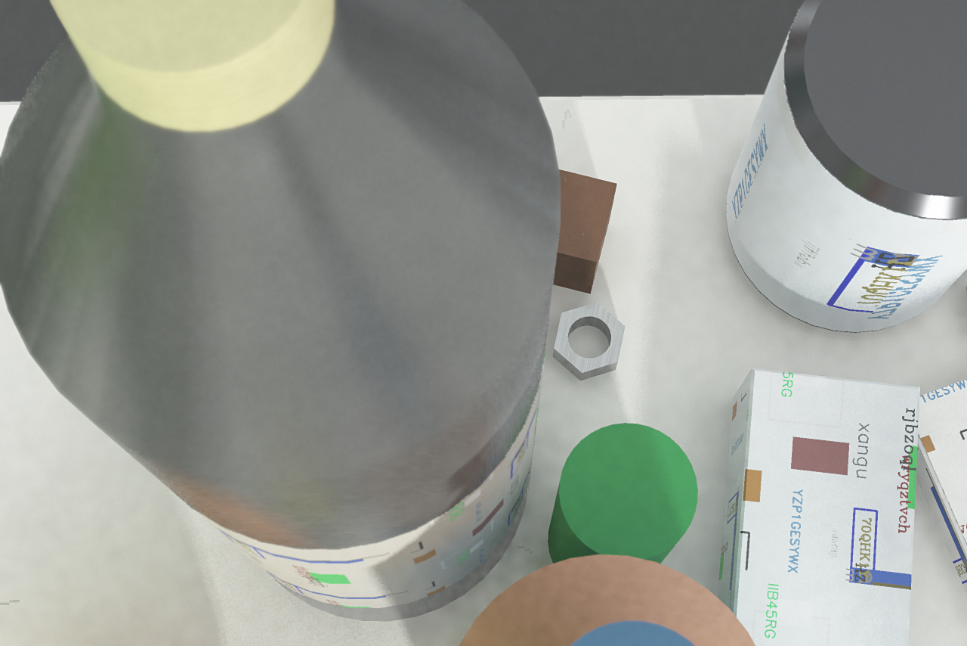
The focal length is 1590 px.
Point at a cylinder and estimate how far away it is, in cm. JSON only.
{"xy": [623, 495], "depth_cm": 38.2}
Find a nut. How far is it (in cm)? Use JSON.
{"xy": [597, 321], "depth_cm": 47.4}
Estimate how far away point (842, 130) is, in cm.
38.0
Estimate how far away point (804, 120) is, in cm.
38.3
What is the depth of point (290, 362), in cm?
21.6
